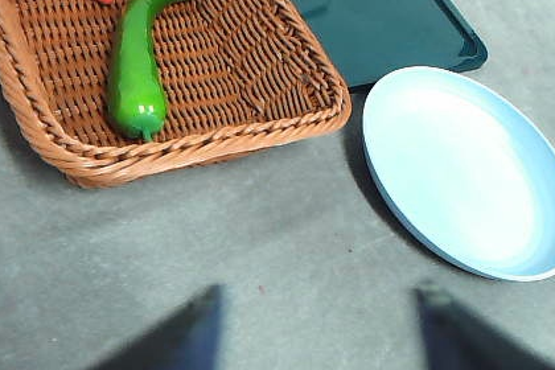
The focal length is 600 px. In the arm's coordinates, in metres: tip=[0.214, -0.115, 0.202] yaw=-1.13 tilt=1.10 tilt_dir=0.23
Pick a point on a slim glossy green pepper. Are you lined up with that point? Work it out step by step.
Slim glossy green pepper: at (136, 64)
Where the gripper would land, going straight down: below the image
Gap right in the image ≈ -0.060 m
Gap up in the image ≈ 0.212 m
Image right, in the arm's axes = (cos(yaw), sin(yaw)) = (cos(-1.13), sin(-1.13)) = (0.427, -0.904)
Image up, in the arm's axes = (-sin(yaw), cos(yaw)) = (0.904, 0.427)
Move = gap right · image right + gap up · image up = -0.060 · (0.427, -0.904) + 0.212 · (0.904, 0.427) = (0.166, 0.145) m
Target = tip + move = (0.214, -0.115) + (0.166, 0.145) = (0.380, 0.030) m
Length of the move = √(0.166² + 0.145²) = 0.220 m
Lined up (within 0.02 m)? 0.220 ≥ 0.02, so no
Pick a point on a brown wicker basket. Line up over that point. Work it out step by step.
Brown wicker basket: at (9, 62)
Where the gripper would land, going straight down: below the image
Gap right in the image ≈ -0.114 m
Gap up in the image ≈ 0.166 m
Image right, in the arm's axes = (cos(yaw), sin(yaw)) = (cos(-1.13), sin(-1.13)) = (0.427, -0.904)
Image up, in the arm's axes = (-sin(yaw), cos(yaw)) = (0.904, 0.427)
Move = gap right · image right + gap up · image up = -0.114 · (0.427, -0.904) + 0.166 · (0.904, 0.427) = (0.101, 0.174) m
Target = tip + move = (0.214, -0.115) + (0.101, 0.174) = (0.315, 0.059) m
Length of the move = √(0.101² + 0.174²) = 0.201 m
Already lined up (within 0.02 m)? 0.201 ≥ 0.02, so no
